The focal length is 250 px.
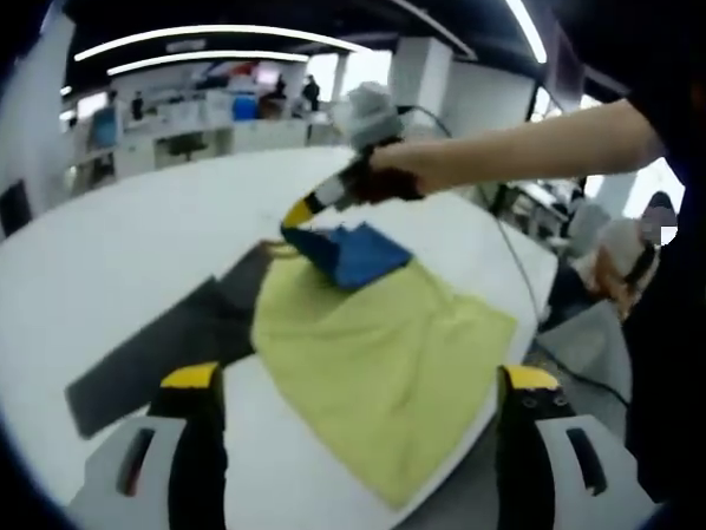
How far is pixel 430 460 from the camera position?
0.653ft

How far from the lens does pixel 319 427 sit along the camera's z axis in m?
0.220

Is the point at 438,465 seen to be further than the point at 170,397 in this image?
Yes

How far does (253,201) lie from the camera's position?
1.965 feet

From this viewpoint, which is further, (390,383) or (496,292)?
(496,292)

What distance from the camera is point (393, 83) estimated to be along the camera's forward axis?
3800 mm

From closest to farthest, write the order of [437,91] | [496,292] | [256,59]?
[496,292] < [437,91] < [256,59]

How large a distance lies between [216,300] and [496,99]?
5.403m

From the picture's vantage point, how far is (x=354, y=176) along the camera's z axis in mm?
256

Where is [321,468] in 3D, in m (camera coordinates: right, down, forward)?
(-0.032, 0.199, 0.186)

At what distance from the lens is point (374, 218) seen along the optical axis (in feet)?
2.046

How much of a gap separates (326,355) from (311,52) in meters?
7.496

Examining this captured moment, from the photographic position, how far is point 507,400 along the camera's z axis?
0.076 m

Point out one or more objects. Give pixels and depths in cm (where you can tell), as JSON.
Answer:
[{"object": "yellow T-shirt", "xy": [373, 353], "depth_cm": 30.9}, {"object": "white table", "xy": [125, 247]}, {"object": "dark grey sleeve", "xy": [161, 347], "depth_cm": 24.4}]

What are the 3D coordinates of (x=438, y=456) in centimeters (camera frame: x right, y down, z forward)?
(9.2, 21.0, 20.4)

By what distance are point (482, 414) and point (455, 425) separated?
4.6cm

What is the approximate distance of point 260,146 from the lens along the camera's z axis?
2152 millimetres

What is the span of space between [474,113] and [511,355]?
5253mm
